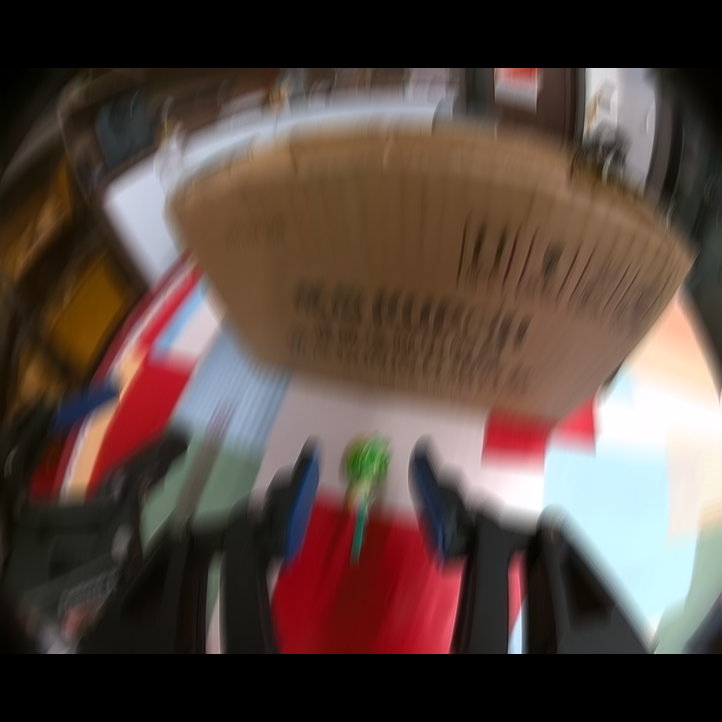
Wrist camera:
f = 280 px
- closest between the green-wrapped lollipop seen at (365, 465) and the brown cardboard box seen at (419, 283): the brown cardboard box
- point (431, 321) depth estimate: 112 mm
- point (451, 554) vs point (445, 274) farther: point (445, 274)
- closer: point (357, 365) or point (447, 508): point (447, 508)
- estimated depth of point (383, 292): 107 mm
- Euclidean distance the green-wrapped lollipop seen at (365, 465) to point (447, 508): 76 mm
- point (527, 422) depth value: 161 mm
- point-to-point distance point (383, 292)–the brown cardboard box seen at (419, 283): 16 mm
